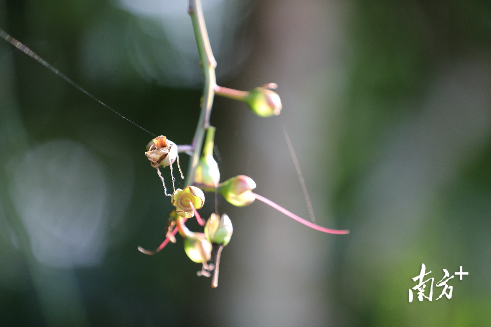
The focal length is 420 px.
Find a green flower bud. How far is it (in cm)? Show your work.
Pixel: (256, 99)
Edges: (215, 89), (281, 105)
Apparent size = sqrt((281 - 215)^2 + (105 - 89)^2) = 68 px
Physical size ≈ 2.7 cm
Distance from the camera = focal length * physical size / apparent size = 420 * 2.7 / 68 = 16.7 cm
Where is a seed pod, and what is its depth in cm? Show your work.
Pixel: (207, 163)
Edges: (206, 185), (210, 126)
Apparent size = sqrt((210 - 206)^2 + (185 - 126)^2) = 59 px
Physical size ≈ 2.1 cm
Distance from the camera = focal length * physical size / apparent size = 420 * 2.1 / 59 = 14.9 cm
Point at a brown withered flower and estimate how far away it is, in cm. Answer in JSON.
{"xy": [161, 151], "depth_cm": 13.5}
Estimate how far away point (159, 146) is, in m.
0.137
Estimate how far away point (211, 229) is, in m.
0.141
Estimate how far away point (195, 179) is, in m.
0.145
